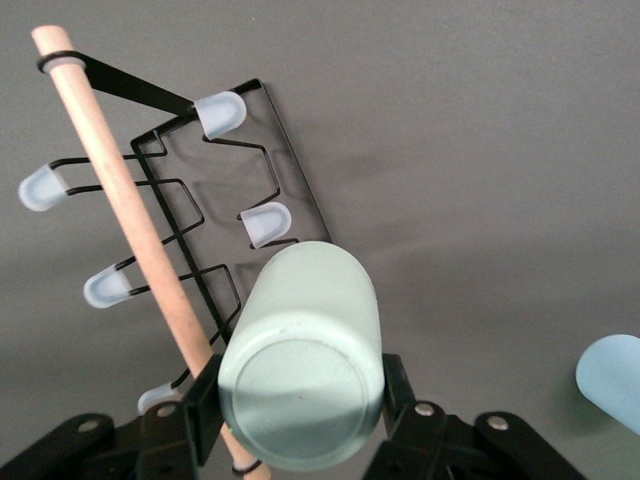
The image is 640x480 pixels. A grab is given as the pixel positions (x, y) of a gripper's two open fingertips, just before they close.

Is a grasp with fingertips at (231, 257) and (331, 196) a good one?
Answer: Yes

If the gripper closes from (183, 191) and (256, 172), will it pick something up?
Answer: No

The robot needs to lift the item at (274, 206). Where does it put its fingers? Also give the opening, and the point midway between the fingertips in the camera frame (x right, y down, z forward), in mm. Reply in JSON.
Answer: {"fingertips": [[240, 230], [312, 205]], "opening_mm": 48, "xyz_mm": [-29, -14, 240]}

